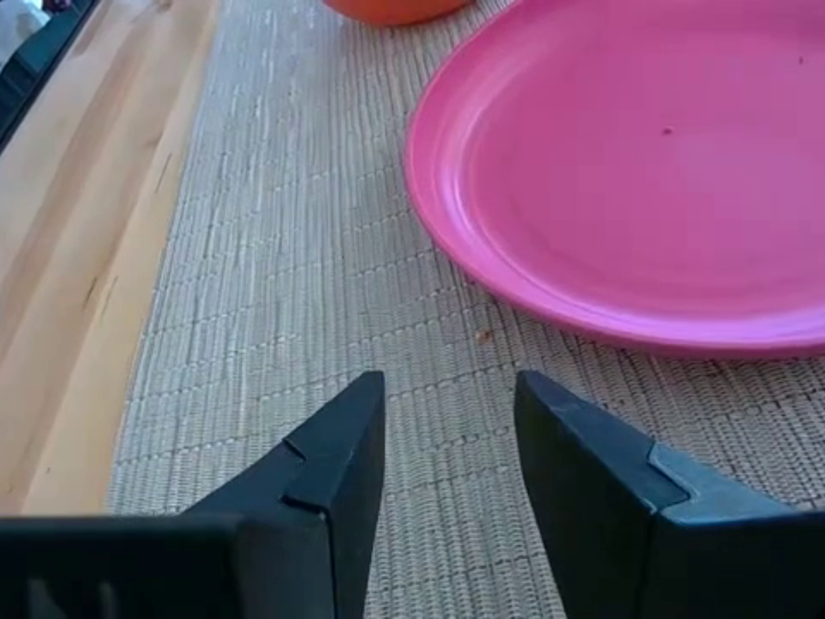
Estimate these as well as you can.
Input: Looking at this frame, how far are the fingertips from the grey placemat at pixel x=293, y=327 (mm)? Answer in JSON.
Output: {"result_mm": 111}
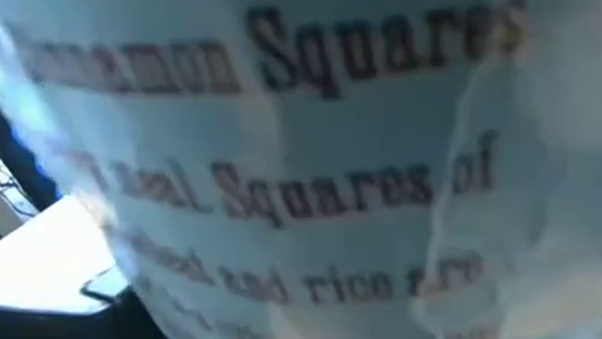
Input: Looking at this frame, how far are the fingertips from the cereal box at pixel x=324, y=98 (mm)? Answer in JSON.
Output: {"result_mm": 69}
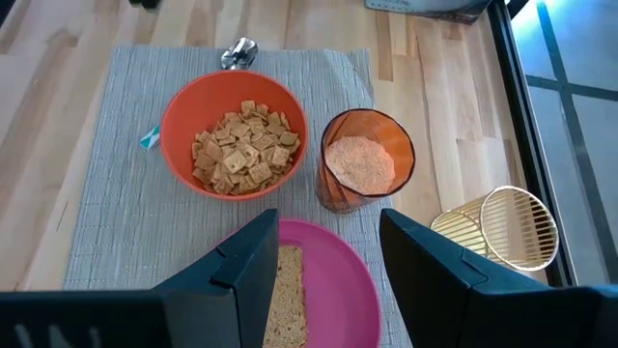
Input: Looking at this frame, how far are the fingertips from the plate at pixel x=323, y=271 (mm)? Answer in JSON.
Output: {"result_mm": 251}
